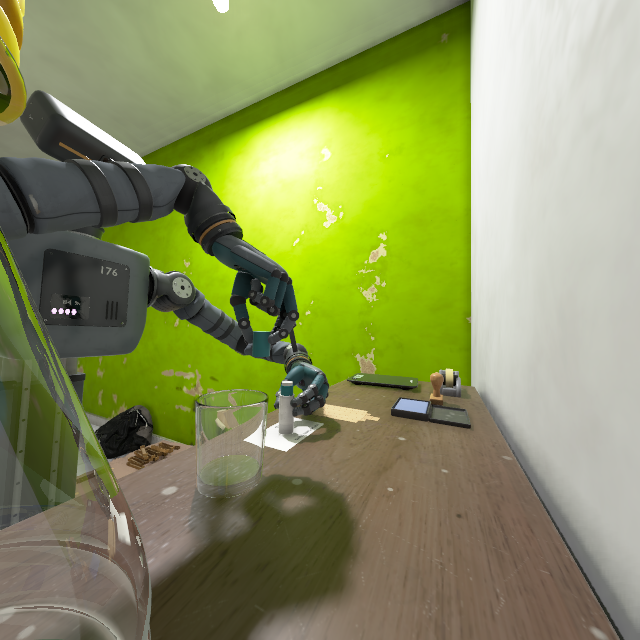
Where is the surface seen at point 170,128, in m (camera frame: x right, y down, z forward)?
(-1.222, -1.565, 2.077)

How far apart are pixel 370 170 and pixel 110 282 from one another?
4.507 ft

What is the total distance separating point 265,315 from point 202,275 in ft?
2.284

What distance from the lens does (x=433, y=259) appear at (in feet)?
4.069

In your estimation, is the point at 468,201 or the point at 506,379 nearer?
the point at 506,379

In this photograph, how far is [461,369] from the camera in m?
1.161

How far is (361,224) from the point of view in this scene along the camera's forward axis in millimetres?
1414

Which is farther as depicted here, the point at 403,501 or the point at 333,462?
the point at 333,462

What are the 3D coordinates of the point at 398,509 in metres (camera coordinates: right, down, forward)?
(0.076, 0.184, 0.247)

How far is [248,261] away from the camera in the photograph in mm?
315

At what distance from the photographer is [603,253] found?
188mm

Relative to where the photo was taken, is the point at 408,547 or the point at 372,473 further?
the point at 372,473

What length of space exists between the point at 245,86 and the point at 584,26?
211.2cm

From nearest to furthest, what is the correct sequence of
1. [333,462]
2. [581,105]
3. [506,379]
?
[581,105], [333,462], [506,379]

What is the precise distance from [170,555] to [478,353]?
0.975 metres

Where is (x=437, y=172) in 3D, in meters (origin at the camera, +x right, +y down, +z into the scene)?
(0.580, -0.728, 1.255)

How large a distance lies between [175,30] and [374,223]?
1.521 metres

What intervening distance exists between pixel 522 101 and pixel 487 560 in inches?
22.96

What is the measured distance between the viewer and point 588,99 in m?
0.209

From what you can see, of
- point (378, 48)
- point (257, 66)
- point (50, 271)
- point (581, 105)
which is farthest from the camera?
point (257, 66)

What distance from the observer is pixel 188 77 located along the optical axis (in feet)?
5.419

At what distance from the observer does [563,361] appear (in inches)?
9.89

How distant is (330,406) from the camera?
0.584m
